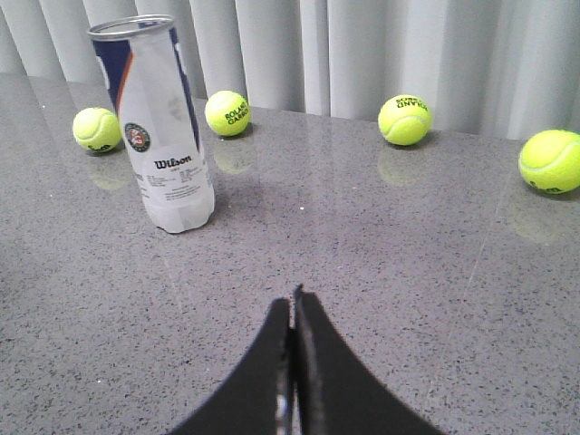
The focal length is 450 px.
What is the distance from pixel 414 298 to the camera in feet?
1.23

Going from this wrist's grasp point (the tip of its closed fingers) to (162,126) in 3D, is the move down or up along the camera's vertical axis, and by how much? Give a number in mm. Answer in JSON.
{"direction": "up", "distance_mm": 105}

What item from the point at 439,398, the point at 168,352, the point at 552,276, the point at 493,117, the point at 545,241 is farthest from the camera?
the point at 493,117

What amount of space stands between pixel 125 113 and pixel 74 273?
164 millimetres

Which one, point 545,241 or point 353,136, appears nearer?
point 545,241

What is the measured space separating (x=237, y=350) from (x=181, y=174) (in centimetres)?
18.3

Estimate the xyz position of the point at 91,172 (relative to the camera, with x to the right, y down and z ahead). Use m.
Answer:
(-0.271, -0.048, 0.623)

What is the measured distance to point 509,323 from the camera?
345 millimetres

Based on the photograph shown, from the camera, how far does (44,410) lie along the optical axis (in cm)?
31.2

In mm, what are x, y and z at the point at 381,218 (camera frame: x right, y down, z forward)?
(101, 13, 477)

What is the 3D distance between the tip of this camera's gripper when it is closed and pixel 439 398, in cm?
22.5

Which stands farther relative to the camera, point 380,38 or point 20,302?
point 380,38

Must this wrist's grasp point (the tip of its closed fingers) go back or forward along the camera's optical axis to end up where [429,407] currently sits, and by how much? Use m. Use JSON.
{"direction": "forward", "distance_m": 0.176}

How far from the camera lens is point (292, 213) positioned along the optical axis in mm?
498

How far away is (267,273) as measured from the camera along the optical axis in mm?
416

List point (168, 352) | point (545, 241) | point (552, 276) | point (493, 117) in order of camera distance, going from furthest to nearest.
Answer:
1. point (493, 117)
2. point (545, 241)
3. point (552, 276)
4. point (168, 352)

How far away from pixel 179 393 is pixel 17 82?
3.334ft

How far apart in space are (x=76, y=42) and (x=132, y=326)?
0.82 meters

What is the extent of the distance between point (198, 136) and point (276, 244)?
0.13 m

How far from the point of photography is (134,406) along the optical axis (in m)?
0.31

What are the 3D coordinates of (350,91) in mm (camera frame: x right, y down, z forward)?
(99, -181, 698)

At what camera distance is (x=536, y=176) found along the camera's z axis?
1.558ft

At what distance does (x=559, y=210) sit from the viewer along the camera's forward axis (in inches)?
18.34

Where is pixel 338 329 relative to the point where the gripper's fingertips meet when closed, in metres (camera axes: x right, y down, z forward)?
(0.038, 0.065, 0.236)

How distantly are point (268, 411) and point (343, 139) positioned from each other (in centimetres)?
61.3

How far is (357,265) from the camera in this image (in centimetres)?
41.5
